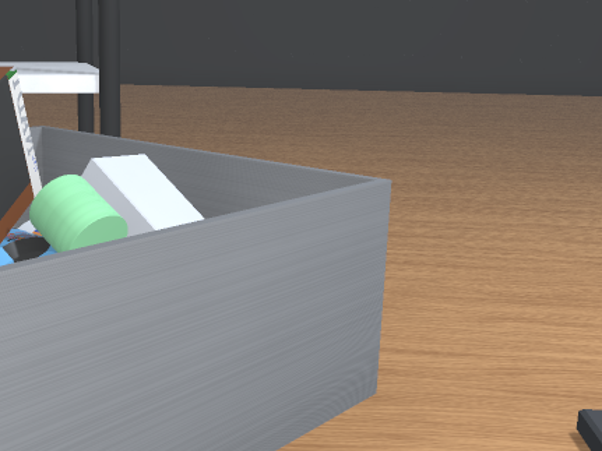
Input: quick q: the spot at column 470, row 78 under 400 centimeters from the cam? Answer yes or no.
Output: Yes.
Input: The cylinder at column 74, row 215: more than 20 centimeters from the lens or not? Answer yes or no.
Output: Yes.
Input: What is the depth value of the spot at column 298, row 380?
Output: Approx. 40.2 centimeters.
